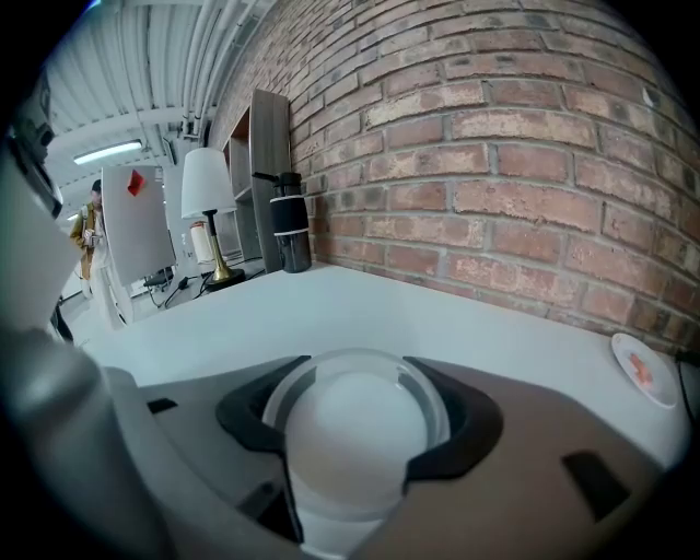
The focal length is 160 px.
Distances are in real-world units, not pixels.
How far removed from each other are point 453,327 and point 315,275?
31.4 cm

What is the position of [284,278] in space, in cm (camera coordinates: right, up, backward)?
(-17.0, 0.0, -39.2)

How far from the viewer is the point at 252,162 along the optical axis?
372mm

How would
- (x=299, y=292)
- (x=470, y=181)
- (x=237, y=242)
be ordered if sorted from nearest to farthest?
(x=470, y=181) → (x=299, y=292) → (x=237, y=242)

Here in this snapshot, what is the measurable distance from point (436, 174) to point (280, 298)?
13.87 inches

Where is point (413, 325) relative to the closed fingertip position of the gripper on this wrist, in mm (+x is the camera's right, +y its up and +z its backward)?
(87, -9, -100)

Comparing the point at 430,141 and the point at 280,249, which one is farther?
the point at 280,249

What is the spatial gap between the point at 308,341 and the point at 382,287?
0.18 metres

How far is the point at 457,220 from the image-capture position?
234 millimetres

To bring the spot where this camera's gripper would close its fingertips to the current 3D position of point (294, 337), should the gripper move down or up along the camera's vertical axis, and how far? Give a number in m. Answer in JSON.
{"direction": "down", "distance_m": 0.021}

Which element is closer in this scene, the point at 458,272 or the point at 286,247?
the point at 458,272

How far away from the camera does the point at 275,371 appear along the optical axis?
75 mm

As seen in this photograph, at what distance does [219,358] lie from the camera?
15.3cm

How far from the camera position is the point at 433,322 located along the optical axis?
0.684 ft

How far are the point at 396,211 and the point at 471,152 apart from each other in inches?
6.53

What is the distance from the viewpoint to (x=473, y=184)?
0.20 metres

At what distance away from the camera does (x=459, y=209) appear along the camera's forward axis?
226 mm

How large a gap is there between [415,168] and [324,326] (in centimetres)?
29.9

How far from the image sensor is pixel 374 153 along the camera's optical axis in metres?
0.29

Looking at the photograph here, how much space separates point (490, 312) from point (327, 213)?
0.43 metres

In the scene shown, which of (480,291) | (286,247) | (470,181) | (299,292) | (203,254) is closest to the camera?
(470,181)

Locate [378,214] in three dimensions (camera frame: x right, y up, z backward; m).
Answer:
(0.053, 0.133, -0.330)

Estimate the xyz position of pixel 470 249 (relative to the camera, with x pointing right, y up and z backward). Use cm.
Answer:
(19.1, 4.6, -23.4)

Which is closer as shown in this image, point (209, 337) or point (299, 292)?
point (209, 337)

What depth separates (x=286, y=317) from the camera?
0.771 ft

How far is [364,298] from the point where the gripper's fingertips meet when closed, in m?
0.18

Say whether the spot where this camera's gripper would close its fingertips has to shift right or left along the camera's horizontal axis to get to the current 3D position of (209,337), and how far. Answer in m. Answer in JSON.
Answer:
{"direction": "left", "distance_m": 0.199}
